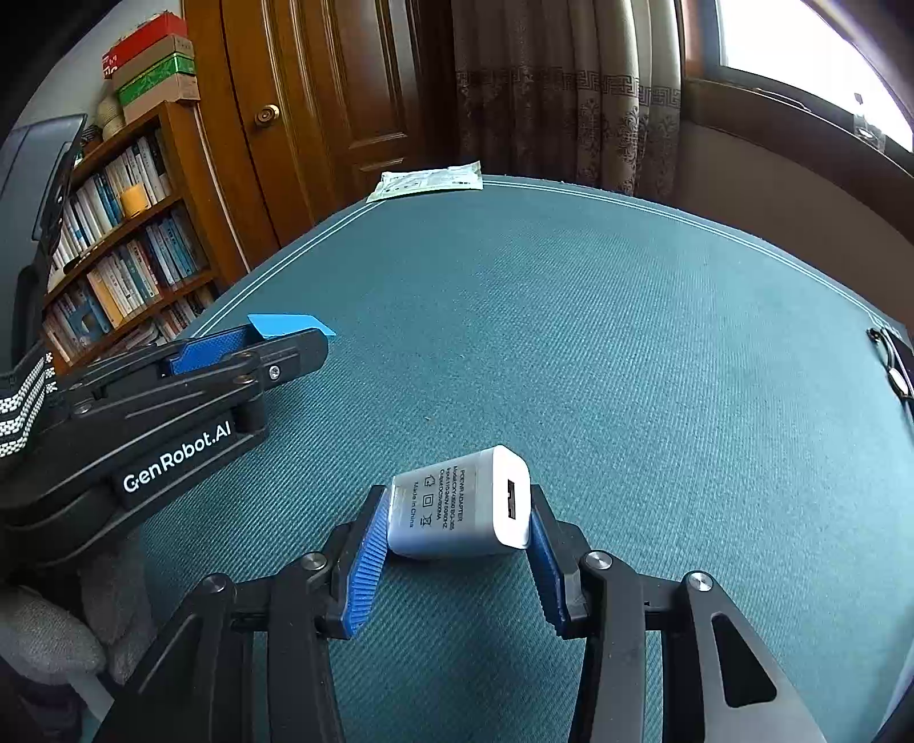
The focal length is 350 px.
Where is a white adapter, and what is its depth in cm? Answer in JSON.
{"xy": [464, 506], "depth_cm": 9.4}
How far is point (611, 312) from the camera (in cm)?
19.7
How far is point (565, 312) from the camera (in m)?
0.200
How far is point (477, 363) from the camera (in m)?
0.181
